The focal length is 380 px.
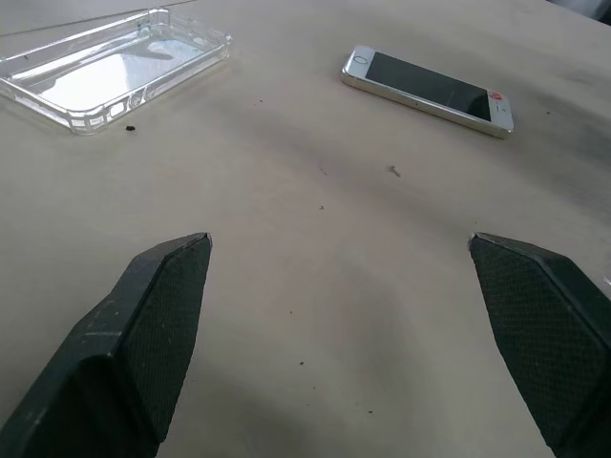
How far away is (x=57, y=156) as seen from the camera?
14.7cm

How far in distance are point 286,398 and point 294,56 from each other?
220 millimetres

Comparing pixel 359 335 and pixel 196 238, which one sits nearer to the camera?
pixel 196 238

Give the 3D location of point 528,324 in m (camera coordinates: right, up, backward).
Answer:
(0.044, -0.019, -0.074)

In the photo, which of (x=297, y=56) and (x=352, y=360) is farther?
(x=297, y=56)

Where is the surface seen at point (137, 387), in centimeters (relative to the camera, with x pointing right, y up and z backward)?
(-2.7, -2.6, -6.0)

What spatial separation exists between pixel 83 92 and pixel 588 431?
21.4 cm

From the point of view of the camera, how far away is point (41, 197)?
5.17 inches

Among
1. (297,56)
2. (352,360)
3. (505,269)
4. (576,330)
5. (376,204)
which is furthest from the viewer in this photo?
(297,56)

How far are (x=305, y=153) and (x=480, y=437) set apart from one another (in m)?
0.131

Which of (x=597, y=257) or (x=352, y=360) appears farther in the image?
(x=597, y=257)

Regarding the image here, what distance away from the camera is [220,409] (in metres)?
0.092

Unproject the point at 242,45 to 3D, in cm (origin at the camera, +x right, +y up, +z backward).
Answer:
(-4.1, 12.0, -24.5)

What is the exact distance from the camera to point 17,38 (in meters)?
0.192

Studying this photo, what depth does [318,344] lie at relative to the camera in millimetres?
113

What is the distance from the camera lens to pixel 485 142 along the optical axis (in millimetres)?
230

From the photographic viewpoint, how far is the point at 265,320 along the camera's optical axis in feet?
0.378

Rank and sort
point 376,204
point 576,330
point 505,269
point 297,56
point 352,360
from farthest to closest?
point 297,56 > point 376,204 > point 352,360 > point 505,269 > point 576,330

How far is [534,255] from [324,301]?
66mm

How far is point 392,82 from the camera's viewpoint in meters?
0.247

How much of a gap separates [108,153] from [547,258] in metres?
0.156

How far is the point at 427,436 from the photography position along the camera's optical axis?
0.328ft

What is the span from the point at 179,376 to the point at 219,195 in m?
0.085
